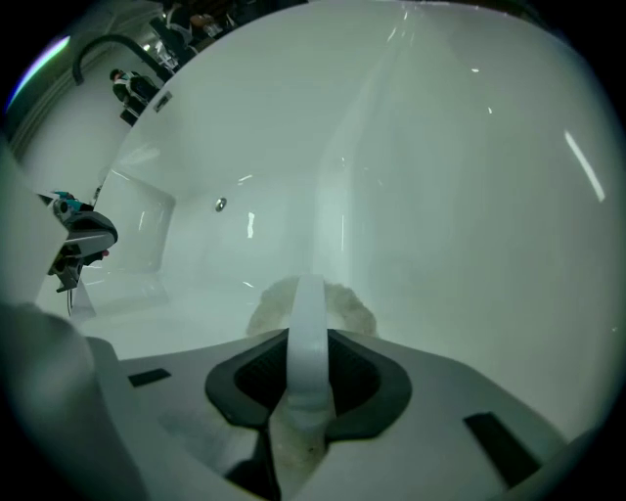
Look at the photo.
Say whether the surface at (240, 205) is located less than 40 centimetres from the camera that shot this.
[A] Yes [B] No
B
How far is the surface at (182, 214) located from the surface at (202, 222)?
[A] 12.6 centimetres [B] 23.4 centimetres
B
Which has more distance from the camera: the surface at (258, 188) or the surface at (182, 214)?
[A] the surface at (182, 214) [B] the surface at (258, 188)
A
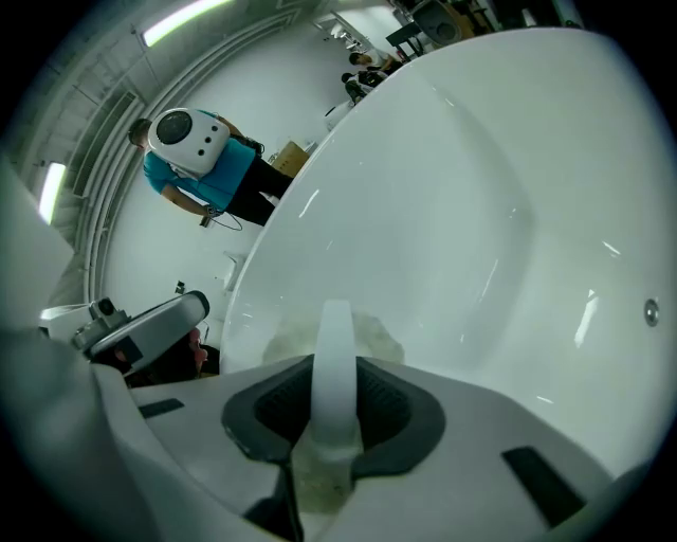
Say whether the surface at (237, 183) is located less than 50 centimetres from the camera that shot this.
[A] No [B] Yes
A
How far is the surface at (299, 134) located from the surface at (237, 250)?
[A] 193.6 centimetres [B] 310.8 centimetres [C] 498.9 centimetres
A
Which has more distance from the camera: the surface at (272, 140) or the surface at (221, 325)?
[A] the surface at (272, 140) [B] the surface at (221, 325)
B
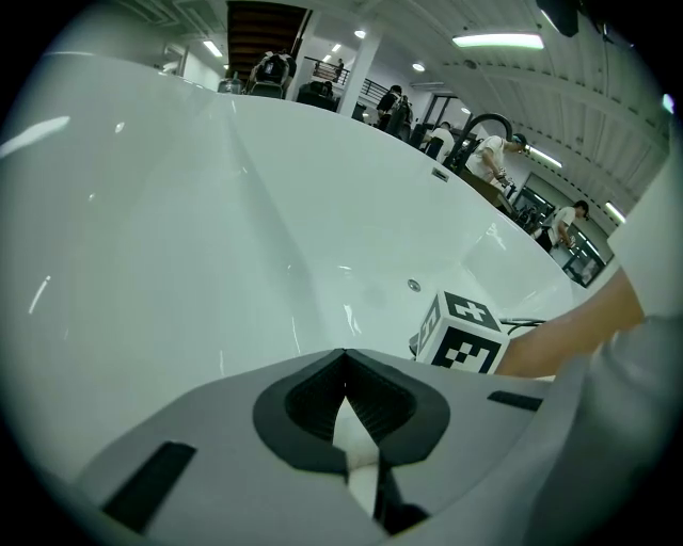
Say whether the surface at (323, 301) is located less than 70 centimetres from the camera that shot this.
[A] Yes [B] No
A
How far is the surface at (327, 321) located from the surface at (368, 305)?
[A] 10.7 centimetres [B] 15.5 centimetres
B
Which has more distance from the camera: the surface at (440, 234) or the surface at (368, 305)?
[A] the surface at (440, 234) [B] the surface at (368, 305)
A
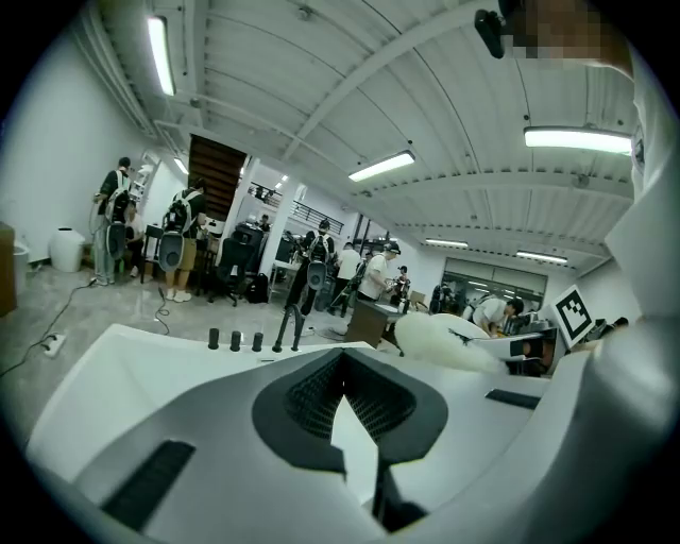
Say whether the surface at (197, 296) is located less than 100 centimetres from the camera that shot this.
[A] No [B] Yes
A
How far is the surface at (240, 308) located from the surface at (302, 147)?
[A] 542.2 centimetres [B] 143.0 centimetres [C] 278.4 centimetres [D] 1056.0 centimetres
C
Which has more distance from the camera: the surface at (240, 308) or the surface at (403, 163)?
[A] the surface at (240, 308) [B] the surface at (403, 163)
A
